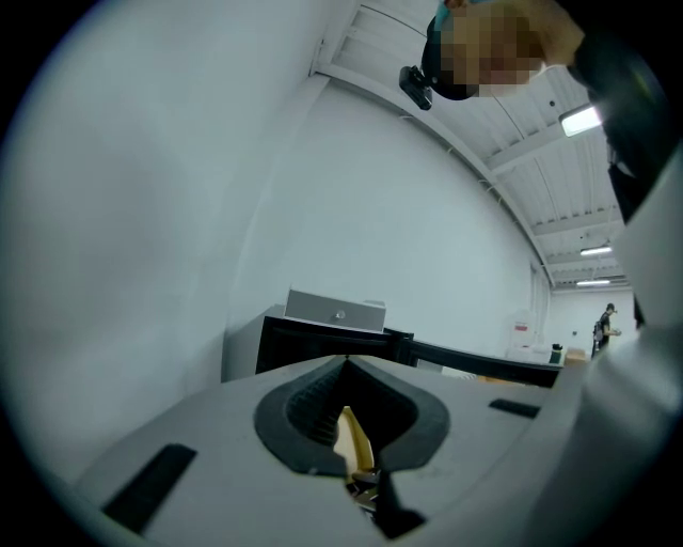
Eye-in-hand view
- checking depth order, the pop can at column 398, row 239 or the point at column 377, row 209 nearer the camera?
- I can't tell, because I don't see any pop can.
